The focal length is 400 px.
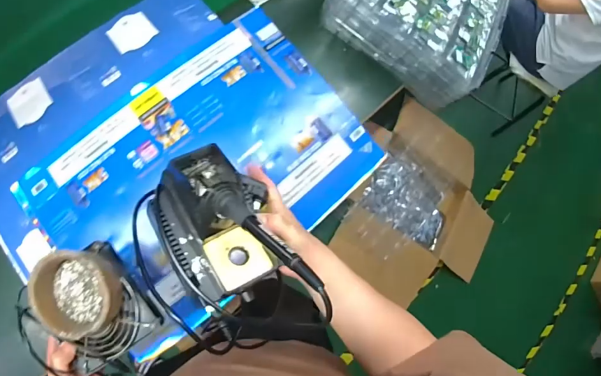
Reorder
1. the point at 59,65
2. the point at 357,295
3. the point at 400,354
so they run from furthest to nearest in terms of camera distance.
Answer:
the point at 59,65 → the point at 357,295 → the point at 400,354

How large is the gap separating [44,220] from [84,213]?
74 mm

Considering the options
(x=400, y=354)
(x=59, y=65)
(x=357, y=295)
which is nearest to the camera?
(x=400, y=354)

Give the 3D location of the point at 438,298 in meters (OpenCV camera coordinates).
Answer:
(0.548, 0.440, 1.442)

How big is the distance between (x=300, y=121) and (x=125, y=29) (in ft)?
1.194

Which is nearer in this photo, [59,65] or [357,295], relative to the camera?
[357,295]

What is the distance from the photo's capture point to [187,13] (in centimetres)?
64.6

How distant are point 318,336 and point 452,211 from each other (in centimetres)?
112.1

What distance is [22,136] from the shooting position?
548mm

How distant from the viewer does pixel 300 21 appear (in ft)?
2.358

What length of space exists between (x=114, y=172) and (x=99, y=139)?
6.1 cm

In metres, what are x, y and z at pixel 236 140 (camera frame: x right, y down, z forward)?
(-0.106, -0.080, 0.651)

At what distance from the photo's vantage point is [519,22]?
1.111 metres

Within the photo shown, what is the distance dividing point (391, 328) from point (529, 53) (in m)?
1.164

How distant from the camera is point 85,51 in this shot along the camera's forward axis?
60.2 centimetres

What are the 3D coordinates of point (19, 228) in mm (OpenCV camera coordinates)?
(-461, 81, 533)

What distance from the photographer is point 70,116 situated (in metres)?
0.570

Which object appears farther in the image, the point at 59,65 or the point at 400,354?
the point at 59,65

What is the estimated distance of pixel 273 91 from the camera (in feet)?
2.225

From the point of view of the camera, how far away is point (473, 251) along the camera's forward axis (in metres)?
1.503

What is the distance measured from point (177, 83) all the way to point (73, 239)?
0.315m

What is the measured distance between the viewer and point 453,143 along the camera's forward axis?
1442 mm
